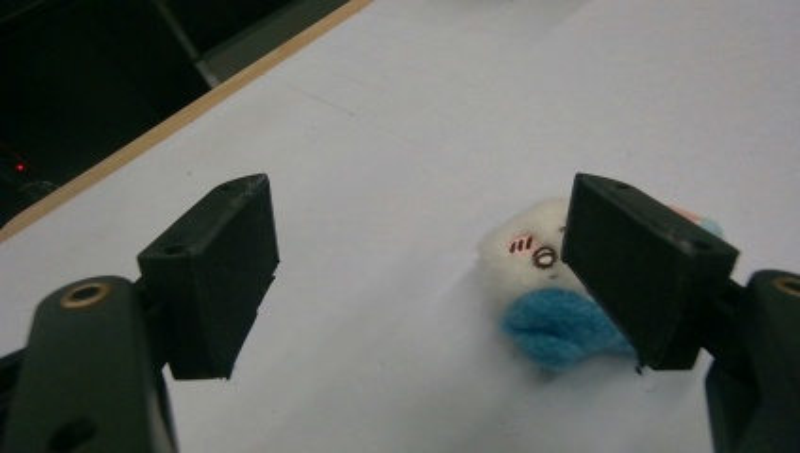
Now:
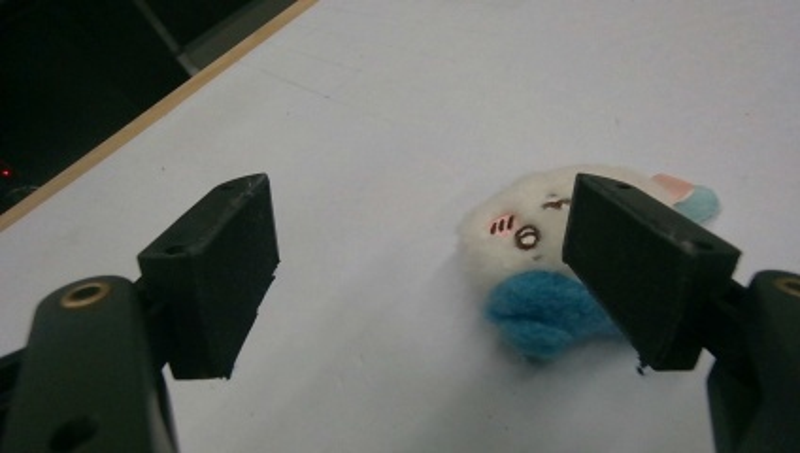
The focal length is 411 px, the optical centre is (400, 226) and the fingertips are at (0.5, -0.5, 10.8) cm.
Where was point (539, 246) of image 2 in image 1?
[555, 265]
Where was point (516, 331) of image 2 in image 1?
[530, 343]
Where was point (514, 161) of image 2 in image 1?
[531, 185]
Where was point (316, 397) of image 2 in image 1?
[330, 400]
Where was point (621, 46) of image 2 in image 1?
[635, 82]
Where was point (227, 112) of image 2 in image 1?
[253, 122]
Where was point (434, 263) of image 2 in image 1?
[453, 277]
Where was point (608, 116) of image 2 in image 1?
[620, 148]
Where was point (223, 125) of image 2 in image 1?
[249, 134]
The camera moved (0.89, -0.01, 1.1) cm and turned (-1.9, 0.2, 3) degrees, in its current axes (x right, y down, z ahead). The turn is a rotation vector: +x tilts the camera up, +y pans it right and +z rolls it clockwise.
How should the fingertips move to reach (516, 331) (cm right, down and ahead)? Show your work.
In image 1: (530, 343)
Lens distortion: small
Corrected for the turn = (530, 343) rotated by (1.9, -0.2, -3) degrees = (533, 321)
Parallax in x = 533 - 516 = 17 px
Pixels from centre = 533 - 400 = 133 px
Depth = (focal length * move right - pixels from centre * move ahead) / parallax = (411 * 0.89 - 133 * 1.1) / 17 = (365.79 - 146.3) / 17 = 219.49 / 17 = 12.9 cm
Right of the camera = (x - centre x) * depth / focal length = (516 - 400) * 12.9 / 411 = 3.6 cm
Down from the camera = (y - centre y) * depth / focal length = (331 - 226) * 12.9 / 411 = 3.3 cm
Offset = (right, down, depth) - fingertips = (3.6, 3.3, 12.9) - (0.5, -0.5, 10.8) = (3.1, 3.8, 2.1) cm
Between the fingers? no
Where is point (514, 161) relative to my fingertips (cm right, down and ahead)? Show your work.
In image 1: (531, 185)
Lens distortion: small
Corrected for the turn = (531, 185) rotated by (1.9, -0.2, -3) degrees = (527, 164)
Parallax in x = 527 - 514 = 13 px
Pixels from centre = 527 - 400 = 127 px
Depth = (focal length * move right - pixels from centre * move ahead) / parallax = (411 * 0.89 - 127 * 1.1) / 13 = (365.79 - 139.7) / 13 = 226.09 / 13 = 17.4 cm
Right of the camera = (x - centre x) * depth / focal length = (514 - 400) * 17.4 / 411 = 4.8 cm
Down from the camera = (y - centre y) * depth / focal length = (161 - 226) * 17.4 / 411 = -2.8 cm
Offset = (right, down, depth) - fingertips = (4.8, -2.8, 17.4) - (0.5, -0.5, 10.8) = (4.3, -2.3, 6.6) cm
Between the fingers? no
